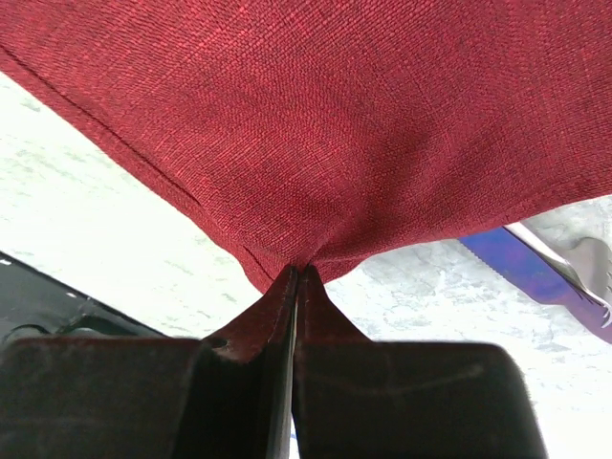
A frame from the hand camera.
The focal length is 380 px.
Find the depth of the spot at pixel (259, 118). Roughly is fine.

12 cm

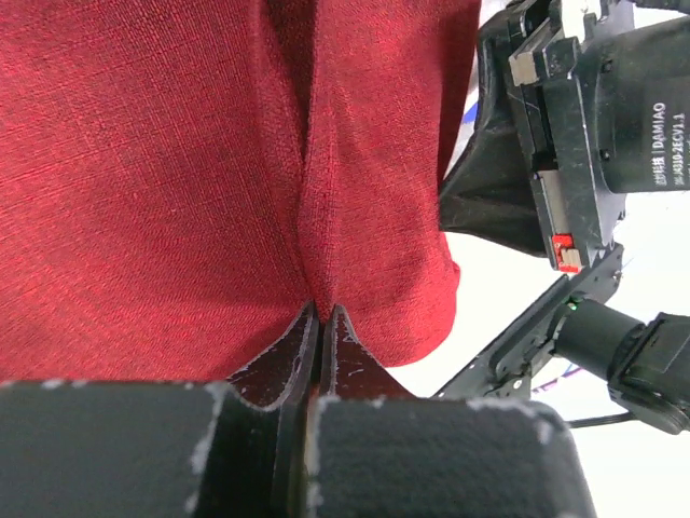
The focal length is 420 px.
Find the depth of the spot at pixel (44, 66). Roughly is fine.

13 cm

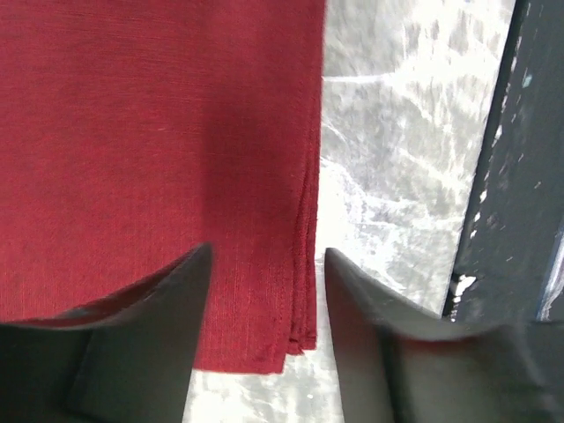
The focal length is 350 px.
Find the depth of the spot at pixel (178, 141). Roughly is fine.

18 cm

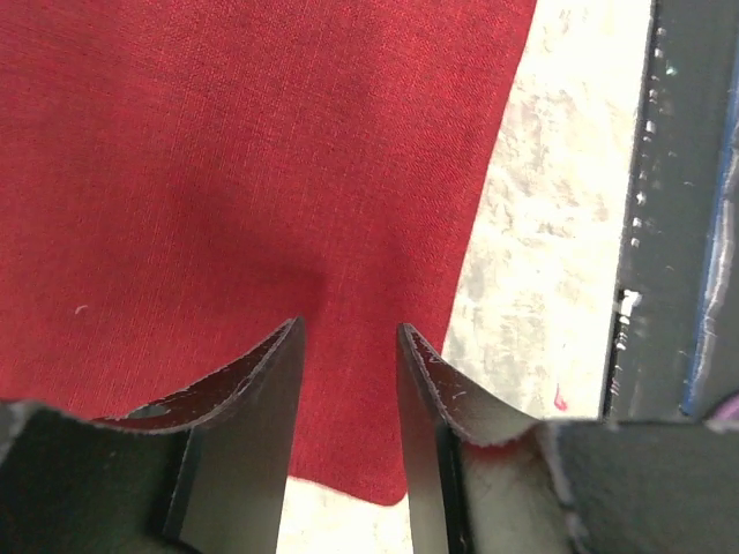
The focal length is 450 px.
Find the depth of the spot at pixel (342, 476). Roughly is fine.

22 cm

